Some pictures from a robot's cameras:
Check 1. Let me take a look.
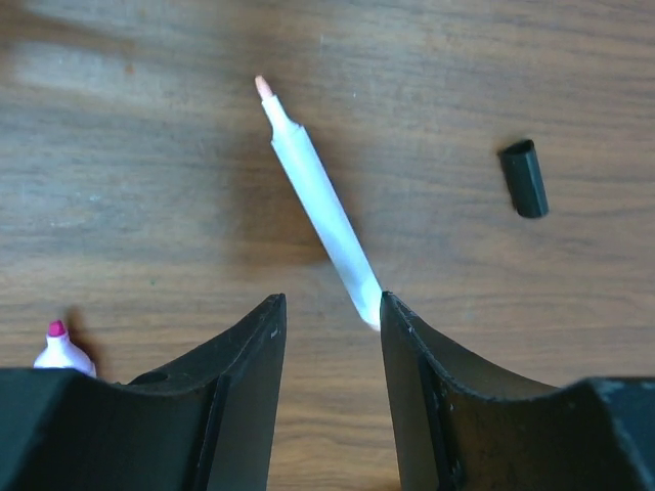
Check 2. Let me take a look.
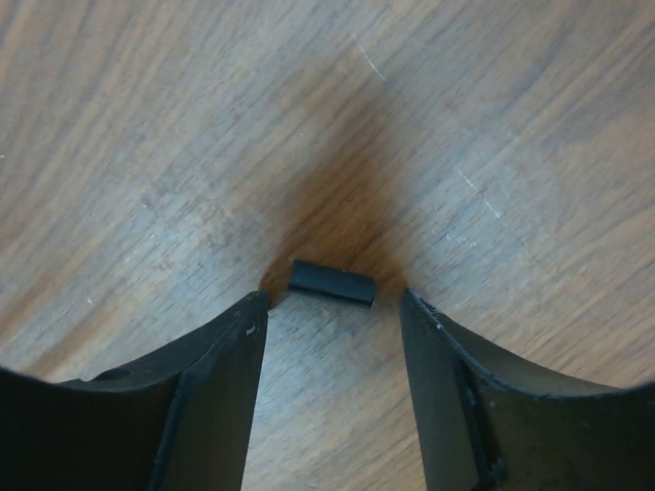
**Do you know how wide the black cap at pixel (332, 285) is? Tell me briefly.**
Probably around 0.4 inches.

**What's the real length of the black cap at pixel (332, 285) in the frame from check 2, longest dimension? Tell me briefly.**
1.2 inches, roughly.

